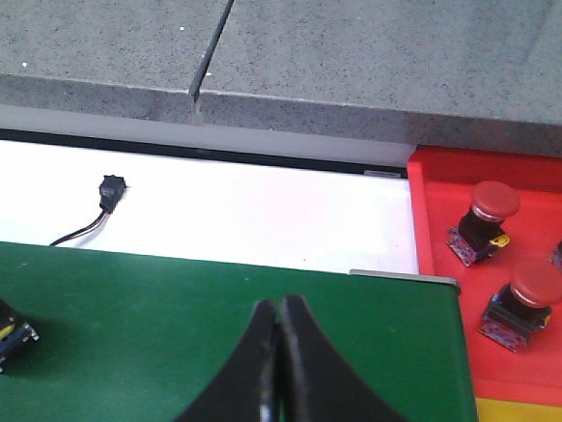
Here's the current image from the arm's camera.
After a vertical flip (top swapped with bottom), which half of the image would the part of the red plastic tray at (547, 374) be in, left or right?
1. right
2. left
1
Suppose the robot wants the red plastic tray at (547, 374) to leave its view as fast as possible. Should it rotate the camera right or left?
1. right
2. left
2
